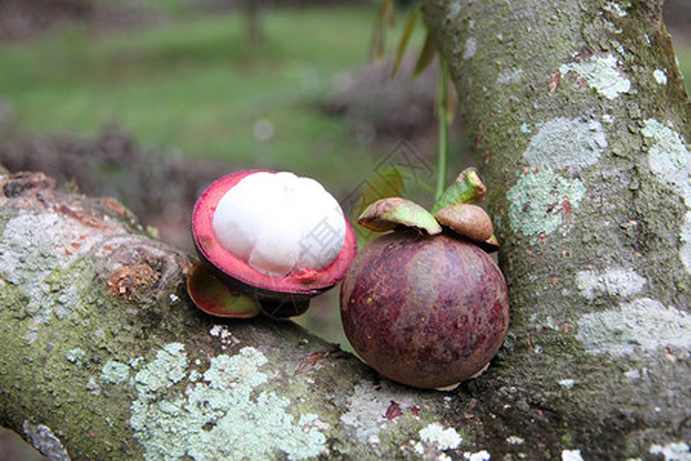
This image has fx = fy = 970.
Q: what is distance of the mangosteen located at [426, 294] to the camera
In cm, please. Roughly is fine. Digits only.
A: 32
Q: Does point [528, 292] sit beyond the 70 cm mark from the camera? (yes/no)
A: No
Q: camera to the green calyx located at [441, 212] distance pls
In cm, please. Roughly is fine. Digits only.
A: 33
